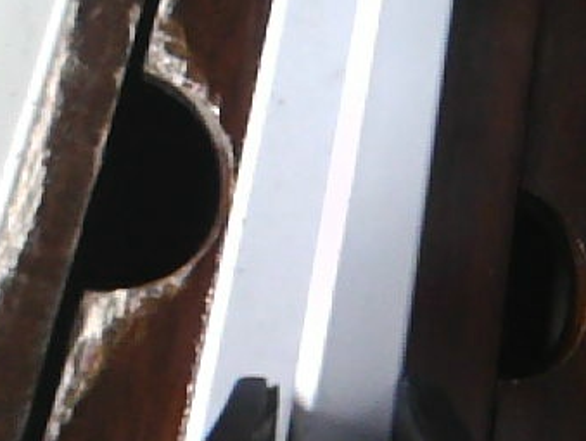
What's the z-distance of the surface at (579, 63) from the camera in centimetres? About 18.8 centimetres
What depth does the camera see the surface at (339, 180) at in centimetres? About 10.9 centimetres
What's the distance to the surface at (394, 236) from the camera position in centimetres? About 10.9 centimetres
